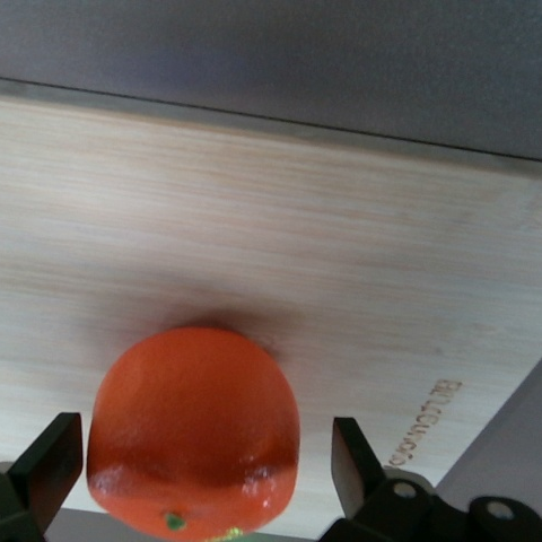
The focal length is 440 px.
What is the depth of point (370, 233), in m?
0.134
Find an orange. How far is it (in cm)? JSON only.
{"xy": [194, 437], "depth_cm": 12.4}
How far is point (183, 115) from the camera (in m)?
0.122
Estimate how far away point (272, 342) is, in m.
0.164
